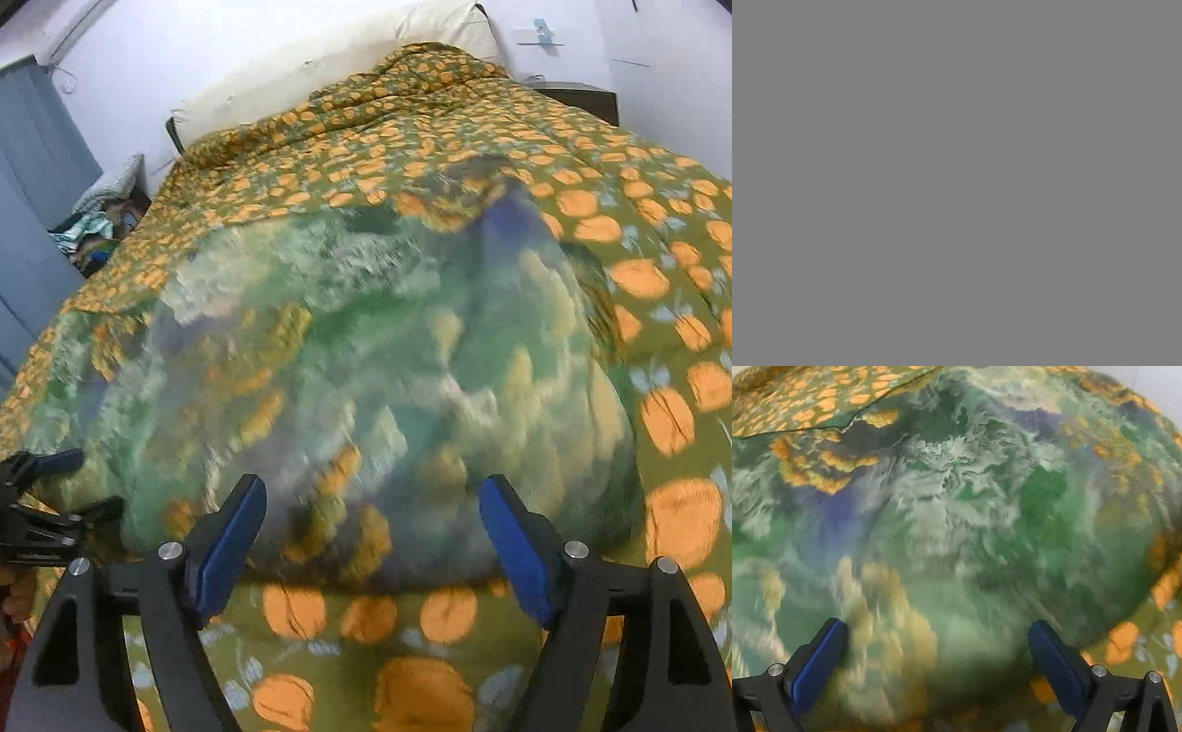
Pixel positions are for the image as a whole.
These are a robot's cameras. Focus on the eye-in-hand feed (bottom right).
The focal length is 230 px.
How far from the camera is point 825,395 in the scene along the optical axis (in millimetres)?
377

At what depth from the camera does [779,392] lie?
489 mm

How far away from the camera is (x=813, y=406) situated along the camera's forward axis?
34.6 cm

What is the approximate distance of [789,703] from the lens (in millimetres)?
43

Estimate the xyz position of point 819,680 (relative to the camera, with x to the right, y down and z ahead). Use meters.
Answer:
(-0.052, 0.051, 0.066)

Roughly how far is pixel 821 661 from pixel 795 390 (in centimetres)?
81.1

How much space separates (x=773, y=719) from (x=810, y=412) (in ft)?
1.640

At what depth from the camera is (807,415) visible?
318 mm

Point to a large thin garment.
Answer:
(938, 506)

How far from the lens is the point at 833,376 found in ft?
1.561

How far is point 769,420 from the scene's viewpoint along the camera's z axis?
352mm

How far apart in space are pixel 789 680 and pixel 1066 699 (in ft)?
0.322

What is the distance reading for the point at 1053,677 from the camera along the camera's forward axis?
0.253ft

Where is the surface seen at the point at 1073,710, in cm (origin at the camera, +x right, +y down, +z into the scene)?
(4.2, 5.5, 5.7)
